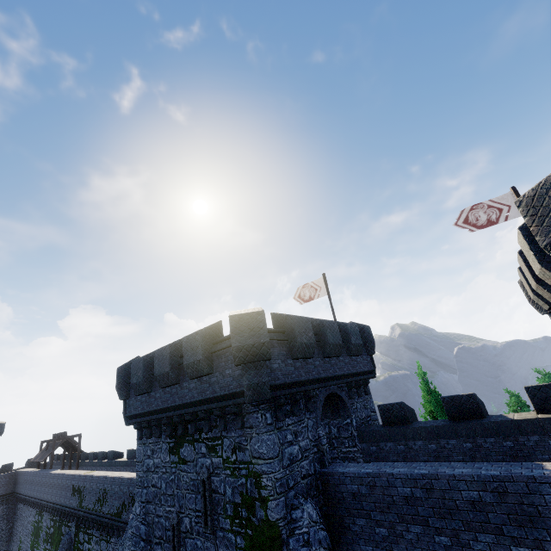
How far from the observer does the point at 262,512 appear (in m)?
9.02

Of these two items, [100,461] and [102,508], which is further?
[100,461]

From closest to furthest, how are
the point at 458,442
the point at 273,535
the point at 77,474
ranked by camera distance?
the point at 273,535 → the point at 458,442 → the point at 77,474

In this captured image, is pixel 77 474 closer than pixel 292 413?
No

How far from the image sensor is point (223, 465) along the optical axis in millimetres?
10523

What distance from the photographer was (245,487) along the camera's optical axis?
9.63 m

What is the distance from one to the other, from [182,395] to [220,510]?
4.47 metres

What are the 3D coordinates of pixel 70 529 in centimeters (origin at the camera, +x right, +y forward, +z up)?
(-1916, 2570, -2374)

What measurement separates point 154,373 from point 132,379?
7.86ft

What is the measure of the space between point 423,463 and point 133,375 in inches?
534

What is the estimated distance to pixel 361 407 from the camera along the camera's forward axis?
15.2m

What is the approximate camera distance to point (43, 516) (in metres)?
31.0

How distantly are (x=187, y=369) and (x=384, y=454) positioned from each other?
32.3 ft

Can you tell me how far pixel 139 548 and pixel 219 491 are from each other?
6201mm

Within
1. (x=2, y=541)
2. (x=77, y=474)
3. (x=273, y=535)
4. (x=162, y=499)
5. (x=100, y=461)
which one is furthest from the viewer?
(x=2, y=541)

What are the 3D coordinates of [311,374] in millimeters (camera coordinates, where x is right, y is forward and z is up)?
(1576, 12148, -4385)

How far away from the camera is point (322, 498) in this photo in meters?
10.5

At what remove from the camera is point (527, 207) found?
592 centimetres

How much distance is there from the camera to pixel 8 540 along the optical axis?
37500 millimetres

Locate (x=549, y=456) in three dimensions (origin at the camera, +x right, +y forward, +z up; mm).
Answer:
(9393, 9438, -6208)

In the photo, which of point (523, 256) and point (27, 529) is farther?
point (27, 529)

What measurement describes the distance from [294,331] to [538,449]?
941 cm

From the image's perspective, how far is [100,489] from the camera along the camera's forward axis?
22.3 metres
